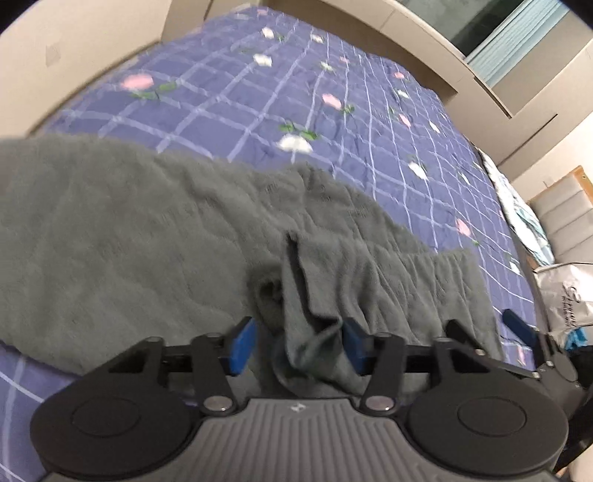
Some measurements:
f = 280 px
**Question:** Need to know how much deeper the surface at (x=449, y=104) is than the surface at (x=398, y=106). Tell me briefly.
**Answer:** Something like 29.0 in.

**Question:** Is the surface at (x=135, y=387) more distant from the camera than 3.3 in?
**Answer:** No

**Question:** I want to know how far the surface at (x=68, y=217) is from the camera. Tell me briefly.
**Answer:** Maybe 5.3 in.

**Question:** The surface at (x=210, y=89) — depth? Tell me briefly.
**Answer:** 12.2 in from the camera.

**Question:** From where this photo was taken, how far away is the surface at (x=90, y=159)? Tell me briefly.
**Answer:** Around 5.9 in.

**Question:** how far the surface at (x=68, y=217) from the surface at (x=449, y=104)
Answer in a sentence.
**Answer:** My estimate is 77.8 in.

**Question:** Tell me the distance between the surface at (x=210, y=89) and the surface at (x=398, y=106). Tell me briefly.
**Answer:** 23.3 in

